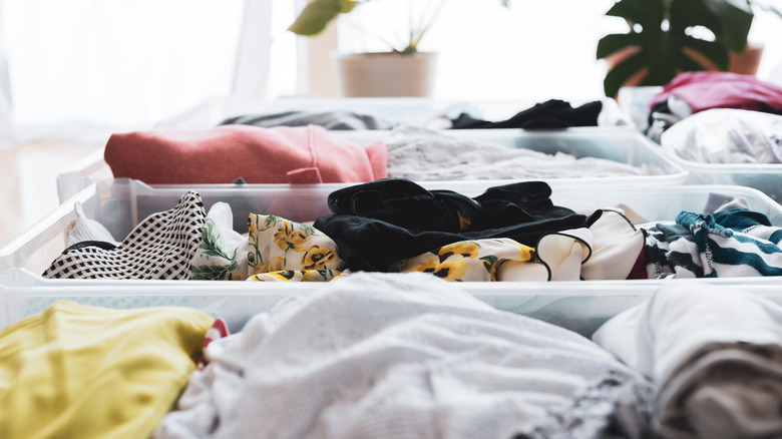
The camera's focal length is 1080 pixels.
The black folded garment at pixel (435, 218) lies at roughly 99 centimeters from the camera.
A straight line from the black folded garment at pixel (435, 218) to the magenta pink garment at pixel (243, 155) would be 26 centimeters long.
The terracotta pot at pixel (385, 74) has a depth from the camera of 181 centimeters.
